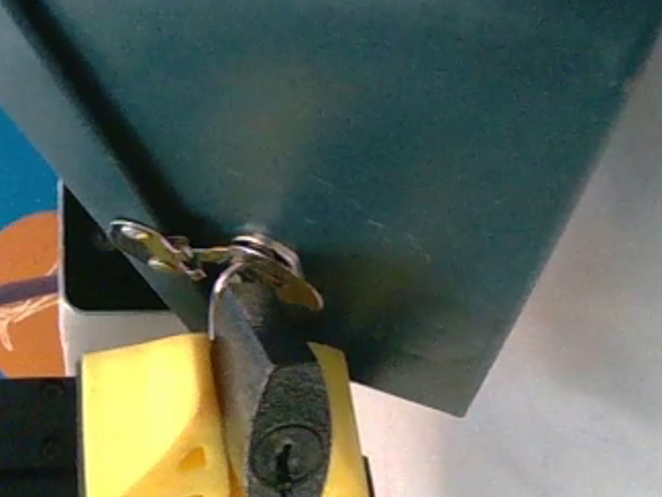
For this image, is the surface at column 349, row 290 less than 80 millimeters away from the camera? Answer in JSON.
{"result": false}
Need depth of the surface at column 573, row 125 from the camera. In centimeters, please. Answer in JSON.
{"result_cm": 7.2}
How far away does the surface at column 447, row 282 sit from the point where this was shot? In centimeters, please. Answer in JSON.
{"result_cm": 11.5}
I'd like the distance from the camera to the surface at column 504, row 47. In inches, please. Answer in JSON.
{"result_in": 2.6}
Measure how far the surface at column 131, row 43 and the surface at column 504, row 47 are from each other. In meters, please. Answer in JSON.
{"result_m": 0.039}
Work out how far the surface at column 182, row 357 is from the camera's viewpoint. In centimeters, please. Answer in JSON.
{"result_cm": 13.5}
